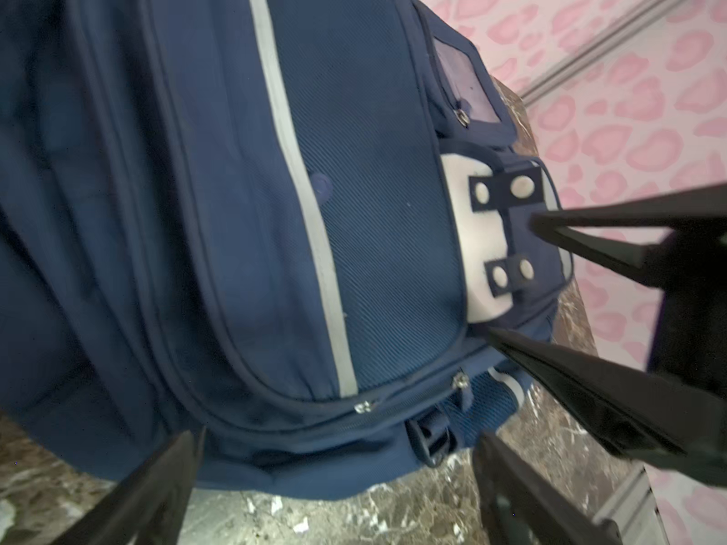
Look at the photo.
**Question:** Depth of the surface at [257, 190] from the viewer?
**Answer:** around 0.118 m

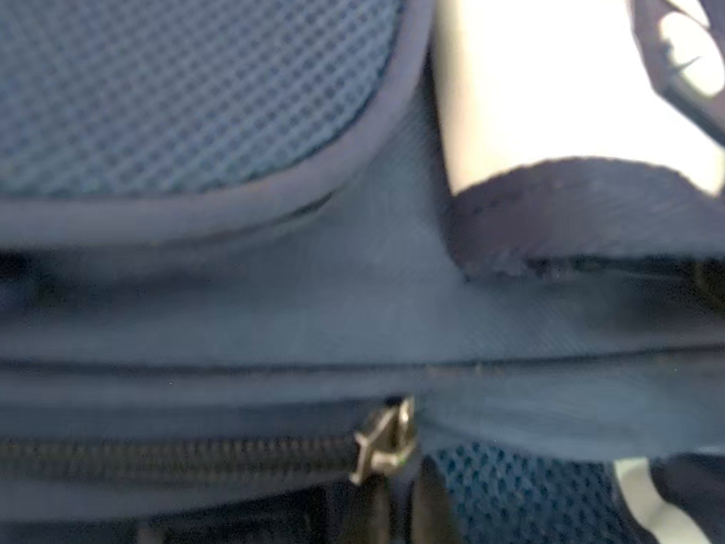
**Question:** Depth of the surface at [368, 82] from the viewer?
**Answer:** around 0.061 m

